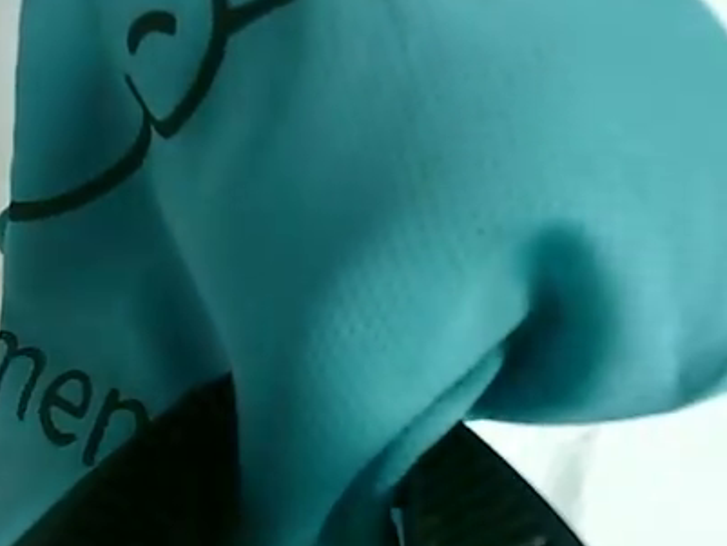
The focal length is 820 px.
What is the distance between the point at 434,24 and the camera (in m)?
0.098

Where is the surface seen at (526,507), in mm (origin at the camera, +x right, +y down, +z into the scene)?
(20, 29, 102)

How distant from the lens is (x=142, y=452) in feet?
0.362

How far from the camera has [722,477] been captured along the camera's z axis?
1.094 feet

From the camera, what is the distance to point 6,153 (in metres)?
0.240

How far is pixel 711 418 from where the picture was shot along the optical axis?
0.331 meters

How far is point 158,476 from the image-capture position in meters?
0.106

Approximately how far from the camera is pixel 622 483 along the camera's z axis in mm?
316

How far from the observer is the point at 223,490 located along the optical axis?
0.363ft

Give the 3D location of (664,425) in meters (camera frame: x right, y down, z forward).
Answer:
(0.119, 0.060, 0.323)

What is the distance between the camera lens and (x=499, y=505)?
102mm
